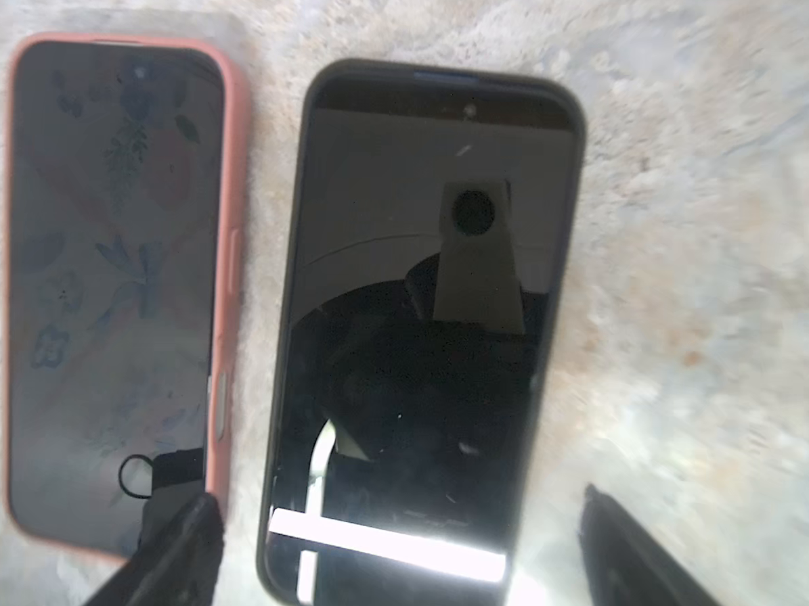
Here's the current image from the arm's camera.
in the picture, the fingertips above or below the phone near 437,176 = below
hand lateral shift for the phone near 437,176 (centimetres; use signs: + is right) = +1.1
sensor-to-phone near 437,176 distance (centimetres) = 11.8
